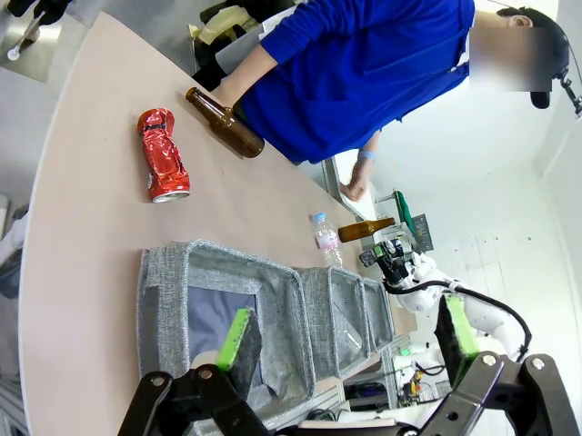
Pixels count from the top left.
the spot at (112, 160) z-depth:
0.36 m.
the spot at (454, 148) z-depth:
2.81 m.
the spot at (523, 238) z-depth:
3.06 m.
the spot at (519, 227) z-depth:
3.09 m.
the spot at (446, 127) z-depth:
2.50 m.
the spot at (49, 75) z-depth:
1.06 m.
